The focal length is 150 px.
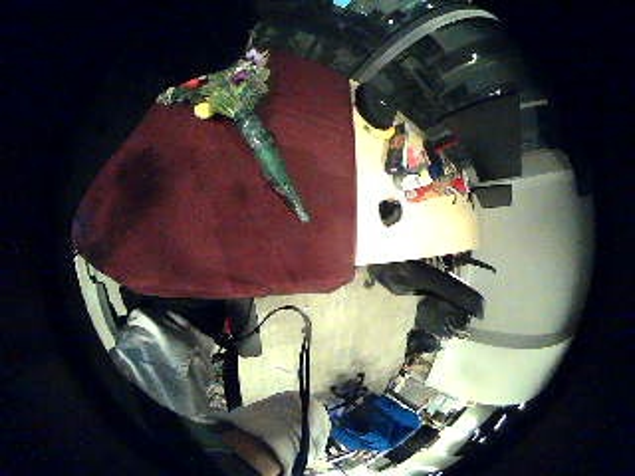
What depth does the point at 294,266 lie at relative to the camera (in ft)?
1.012

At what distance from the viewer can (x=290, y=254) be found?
306 mm

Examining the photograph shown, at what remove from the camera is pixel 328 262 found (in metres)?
0.346
